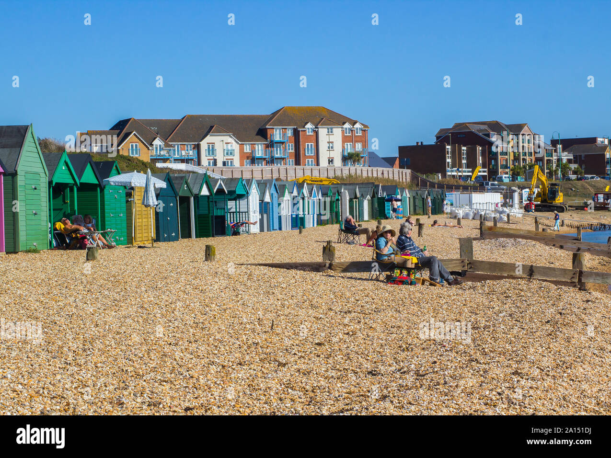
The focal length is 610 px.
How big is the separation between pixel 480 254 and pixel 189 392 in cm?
1679

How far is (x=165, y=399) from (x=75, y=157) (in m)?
15.2

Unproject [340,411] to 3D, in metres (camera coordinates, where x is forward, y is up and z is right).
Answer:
(5.51, -1.64, 0.32)

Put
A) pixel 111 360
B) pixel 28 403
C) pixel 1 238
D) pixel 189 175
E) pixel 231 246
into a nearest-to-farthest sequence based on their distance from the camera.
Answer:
1. pixel 28 403
2. pixel 111 360
3. pixel 1 238
4. pixel 231 246
5. pixel 189 175

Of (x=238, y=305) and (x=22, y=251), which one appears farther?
(x=22, y=251)

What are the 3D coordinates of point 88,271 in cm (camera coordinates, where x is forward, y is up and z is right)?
(1229, -85, -436)

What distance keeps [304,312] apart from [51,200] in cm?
1090

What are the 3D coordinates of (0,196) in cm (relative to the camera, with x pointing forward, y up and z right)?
(1592, 86, -796)

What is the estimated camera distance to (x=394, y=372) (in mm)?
6768

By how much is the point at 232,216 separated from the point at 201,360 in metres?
22.8

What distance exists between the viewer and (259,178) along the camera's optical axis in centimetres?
6580

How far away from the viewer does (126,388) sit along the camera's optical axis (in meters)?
5.79

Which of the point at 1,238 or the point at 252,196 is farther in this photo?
the point at 252,196

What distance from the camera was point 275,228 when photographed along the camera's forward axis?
33.1m

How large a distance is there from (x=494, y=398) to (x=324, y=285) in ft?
20.9

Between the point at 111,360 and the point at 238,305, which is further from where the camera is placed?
the point at 238,305

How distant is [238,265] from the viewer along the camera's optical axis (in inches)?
559

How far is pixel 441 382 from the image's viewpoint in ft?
20.9

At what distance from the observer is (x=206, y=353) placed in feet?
23.5

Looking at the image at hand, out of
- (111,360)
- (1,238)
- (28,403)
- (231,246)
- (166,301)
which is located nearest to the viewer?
(28,403)

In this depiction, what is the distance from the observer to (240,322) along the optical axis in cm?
879

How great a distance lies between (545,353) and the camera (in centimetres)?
757

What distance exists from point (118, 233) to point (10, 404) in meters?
15.7
